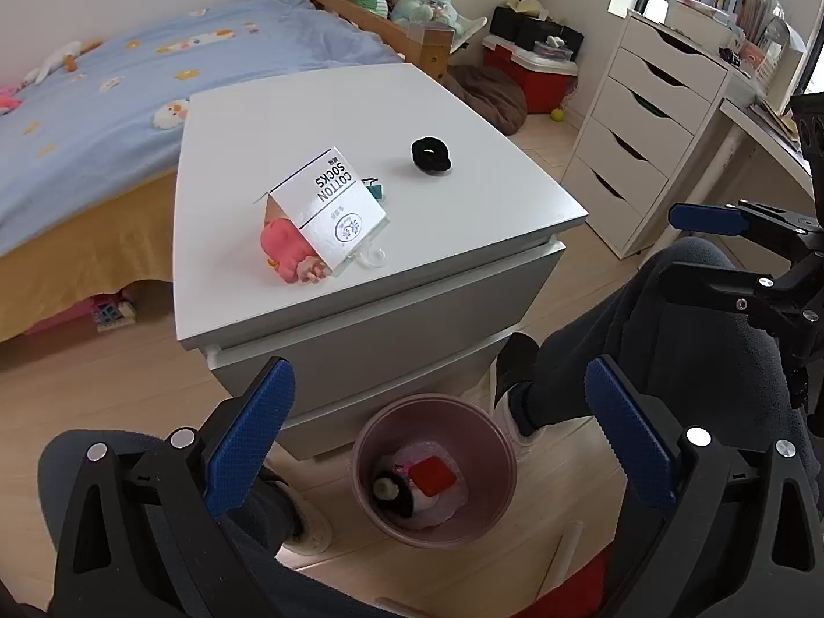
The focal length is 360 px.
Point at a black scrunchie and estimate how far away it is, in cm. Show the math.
Pixel: (431, 156)
Endpoints: (412, 159), (448, 151)
Apparent size = sqrt((448 - 412)**2 + (159 - 151)**2) = 37 px
Actual size ~ 3.3 cm
Distance = focal length * actual size / apparent size = 360 * 3.3 / 37 = 32.1 cm
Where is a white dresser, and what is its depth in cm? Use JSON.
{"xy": [661, 92], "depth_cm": 74.3}
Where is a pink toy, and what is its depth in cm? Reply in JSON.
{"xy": [296, 261], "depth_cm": 21.0}
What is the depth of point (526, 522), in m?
0.520
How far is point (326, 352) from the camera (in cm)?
26.7
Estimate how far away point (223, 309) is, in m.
0.189
